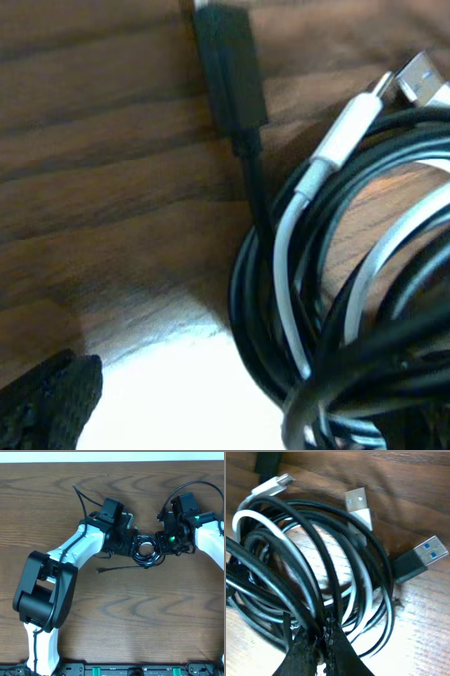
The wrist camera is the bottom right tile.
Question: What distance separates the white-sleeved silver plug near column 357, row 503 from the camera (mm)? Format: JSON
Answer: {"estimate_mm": 122}

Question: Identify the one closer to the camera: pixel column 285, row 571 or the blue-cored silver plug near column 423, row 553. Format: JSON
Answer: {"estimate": "blue-cored silver plug near column 423, row 553"}

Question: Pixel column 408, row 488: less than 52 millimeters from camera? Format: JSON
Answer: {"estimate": false}

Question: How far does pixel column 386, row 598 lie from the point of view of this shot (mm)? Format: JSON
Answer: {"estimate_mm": 120}

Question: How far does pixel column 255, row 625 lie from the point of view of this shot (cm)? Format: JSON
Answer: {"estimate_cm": 15}

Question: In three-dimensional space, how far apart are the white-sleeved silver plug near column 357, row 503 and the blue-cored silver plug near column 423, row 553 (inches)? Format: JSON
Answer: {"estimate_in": 2}

